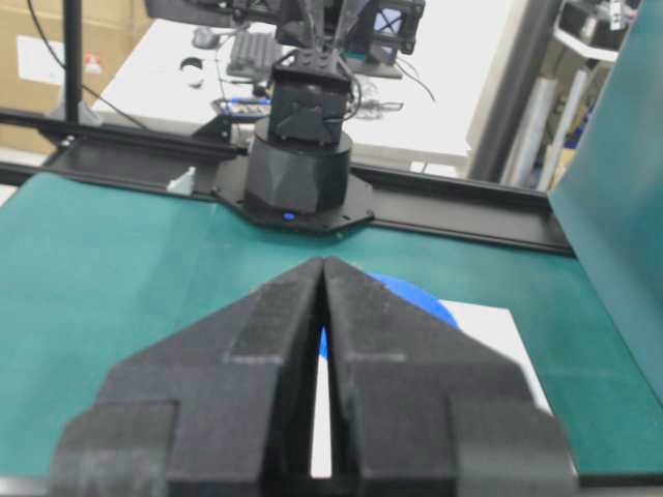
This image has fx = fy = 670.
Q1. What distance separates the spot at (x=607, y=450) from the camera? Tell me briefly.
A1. Roughly 21.9 inches.

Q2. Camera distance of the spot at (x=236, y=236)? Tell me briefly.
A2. About 28.5 inches.

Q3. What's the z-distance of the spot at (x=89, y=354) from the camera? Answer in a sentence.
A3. Its depth is about 20.6 inches.

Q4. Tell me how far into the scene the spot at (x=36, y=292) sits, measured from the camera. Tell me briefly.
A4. About 22.6 inches.

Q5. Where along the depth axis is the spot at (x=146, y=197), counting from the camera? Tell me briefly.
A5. Estimated at 29.7 inches.

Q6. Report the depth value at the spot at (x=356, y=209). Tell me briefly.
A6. Around 31.4 inches.

